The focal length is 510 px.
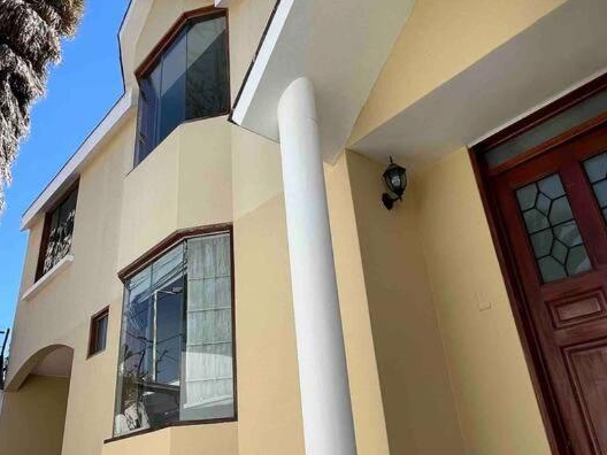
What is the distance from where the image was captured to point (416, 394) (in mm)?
3158

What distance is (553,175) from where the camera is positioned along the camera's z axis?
3418 mm

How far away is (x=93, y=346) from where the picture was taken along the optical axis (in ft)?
20.8

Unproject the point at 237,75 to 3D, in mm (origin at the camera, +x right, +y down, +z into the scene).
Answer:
(-687, -1560, 5015)

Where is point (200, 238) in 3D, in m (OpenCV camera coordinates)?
(-0.94, 0.09, 4.48)

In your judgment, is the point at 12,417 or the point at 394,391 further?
the point at 12,417

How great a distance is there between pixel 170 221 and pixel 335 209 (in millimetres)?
1758

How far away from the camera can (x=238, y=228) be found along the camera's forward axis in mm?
4360

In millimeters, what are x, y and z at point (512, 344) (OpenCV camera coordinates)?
(1252, 697, 3262)

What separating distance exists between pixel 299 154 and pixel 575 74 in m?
1.74

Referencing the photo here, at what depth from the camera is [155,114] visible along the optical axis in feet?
18.7

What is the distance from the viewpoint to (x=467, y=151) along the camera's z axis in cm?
368

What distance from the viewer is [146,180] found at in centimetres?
520

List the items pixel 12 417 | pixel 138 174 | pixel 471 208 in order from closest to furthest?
pixel 471 208
pixel 138 174
pixel 12 417

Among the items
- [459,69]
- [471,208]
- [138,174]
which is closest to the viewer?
[459,69]

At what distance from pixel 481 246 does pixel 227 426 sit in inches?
86.7

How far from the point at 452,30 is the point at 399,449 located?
2.46m

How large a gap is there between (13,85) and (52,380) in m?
6.18

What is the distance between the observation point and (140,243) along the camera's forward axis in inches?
194

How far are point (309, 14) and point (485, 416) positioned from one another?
2689 millimetres

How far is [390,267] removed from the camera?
343cm

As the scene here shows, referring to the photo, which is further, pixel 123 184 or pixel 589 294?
pixel 123 184
